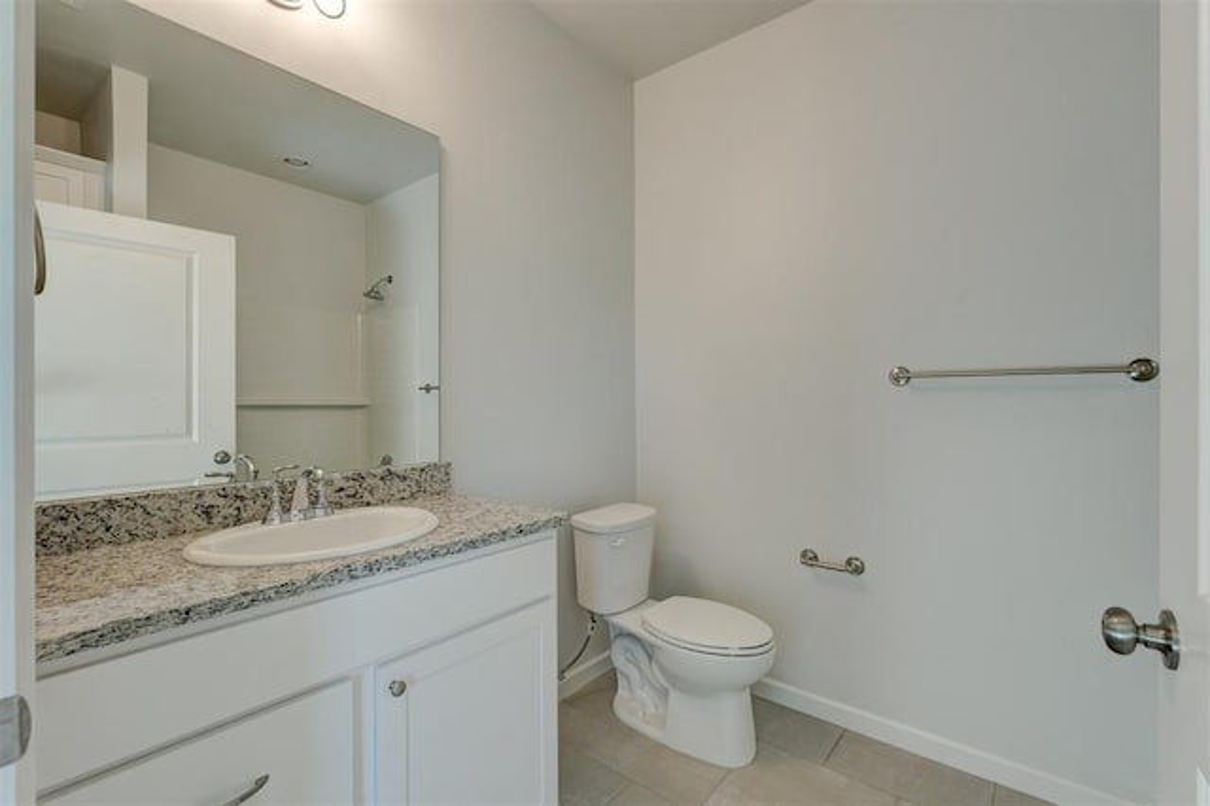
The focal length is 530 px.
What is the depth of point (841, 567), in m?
1.849
